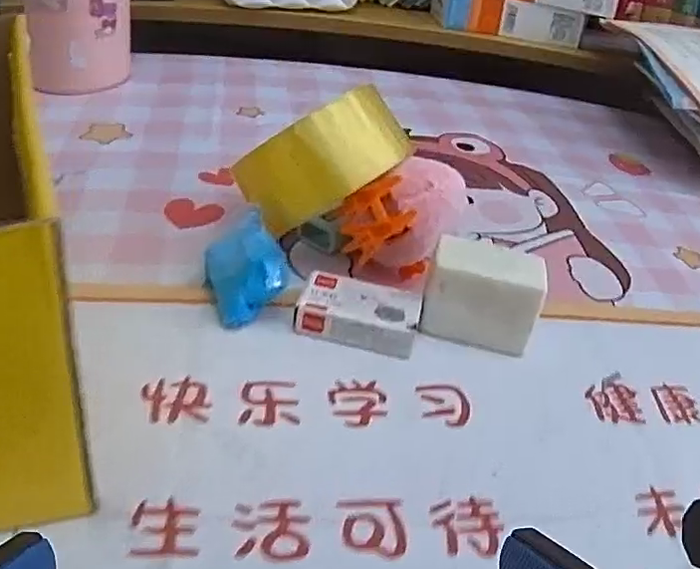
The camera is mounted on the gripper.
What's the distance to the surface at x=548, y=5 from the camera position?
67.1 centimeters
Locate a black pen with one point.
not found
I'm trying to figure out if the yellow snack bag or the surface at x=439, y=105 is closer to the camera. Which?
not in view
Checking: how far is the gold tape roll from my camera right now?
34.3 centimeters
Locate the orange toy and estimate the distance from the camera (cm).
x=378, y=221, 34.7 centimeters
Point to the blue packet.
x=244, y=271
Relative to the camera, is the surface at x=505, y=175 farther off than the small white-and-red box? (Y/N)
Y
